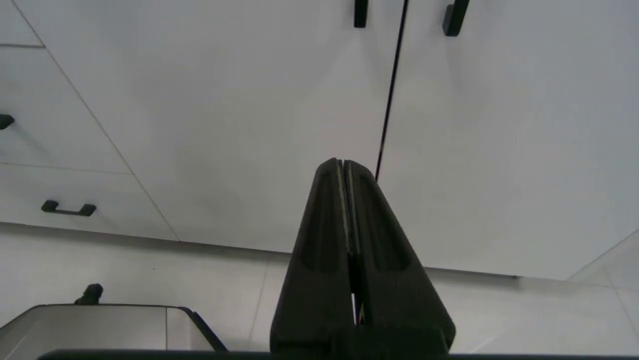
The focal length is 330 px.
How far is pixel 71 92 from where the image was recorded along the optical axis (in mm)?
387

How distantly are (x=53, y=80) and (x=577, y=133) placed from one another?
23.90 inches

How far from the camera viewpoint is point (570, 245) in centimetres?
53.8

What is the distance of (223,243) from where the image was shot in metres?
0.644

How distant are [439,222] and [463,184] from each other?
0.097 metres

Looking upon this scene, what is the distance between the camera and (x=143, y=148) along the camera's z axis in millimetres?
451

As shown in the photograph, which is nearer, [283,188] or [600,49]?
[600,49]

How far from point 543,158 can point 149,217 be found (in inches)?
24.80

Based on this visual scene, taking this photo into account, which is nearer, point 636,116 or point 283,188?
point 636,116

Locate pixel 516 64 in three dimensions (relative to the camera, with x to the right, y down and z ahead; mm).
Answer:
(189, -111, 309)

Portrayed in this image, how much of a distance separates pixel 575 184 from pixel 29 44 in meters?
0.670

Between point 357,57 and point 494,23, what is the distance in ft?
0.401

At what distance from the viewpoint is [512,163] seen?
410 millimetres

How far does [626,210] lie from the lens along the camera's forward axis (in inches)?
17.94

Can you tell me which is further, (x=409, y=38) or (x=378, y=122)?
(x=378, y=122)

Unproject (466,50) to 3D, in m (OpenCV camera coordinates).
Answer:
(0.138, -0.122, 0.303)

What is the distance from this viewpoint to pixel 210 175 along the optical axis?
0.483 m

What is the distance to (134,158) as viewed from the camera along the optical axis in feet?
1.542

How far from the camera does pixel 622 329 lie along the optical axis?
62.3 cm

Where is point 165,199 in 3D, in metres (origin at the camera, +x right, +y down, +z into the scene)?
(-0.259, 0.032, 0.544)

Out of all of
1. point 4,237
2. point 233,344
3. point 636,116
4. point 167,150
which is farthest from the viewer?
point 4,237

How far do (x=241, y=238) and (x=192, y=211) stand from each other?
107 mm

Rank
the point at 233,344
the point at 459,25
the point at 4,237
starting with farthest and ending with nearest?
the point at 4,237
the point at 233,344
the point at 459,25
